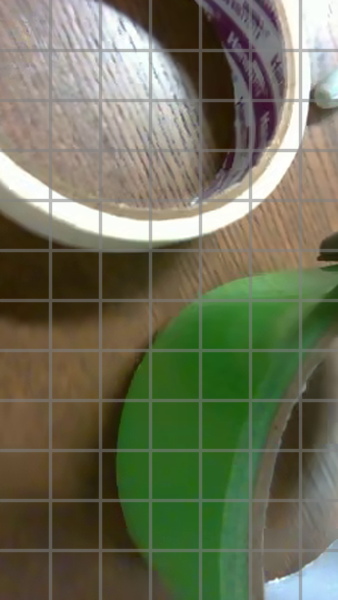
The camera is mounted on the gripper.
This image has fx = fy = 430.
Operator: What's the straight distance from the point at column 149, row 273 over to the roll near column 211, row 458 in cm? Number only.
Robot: 5.4
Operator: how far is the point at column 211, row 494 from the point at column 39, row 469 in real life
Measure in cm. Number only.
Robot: 5.0
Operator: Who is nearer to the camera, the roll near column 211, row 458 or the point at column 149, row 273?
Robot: roll near column 211, row 458
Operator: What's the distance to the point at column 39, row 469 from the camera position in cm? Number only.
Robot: 10.4
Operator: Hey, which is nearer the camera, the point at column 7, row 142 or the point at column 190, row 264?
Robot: point at column 7, row 142
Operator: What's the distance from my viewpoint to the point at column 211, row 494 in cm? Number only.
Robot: 7.2
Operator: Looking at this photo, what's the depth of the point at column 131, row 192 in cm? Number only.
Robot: 11.3
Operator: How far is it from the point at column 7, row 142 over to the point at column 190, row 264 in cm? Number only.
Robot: 5.5
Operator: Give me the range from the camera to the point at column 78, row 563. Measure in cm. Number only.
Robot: 10.8
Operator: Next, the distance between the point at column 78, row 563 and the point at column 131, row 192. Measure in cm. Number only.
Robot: 9.3
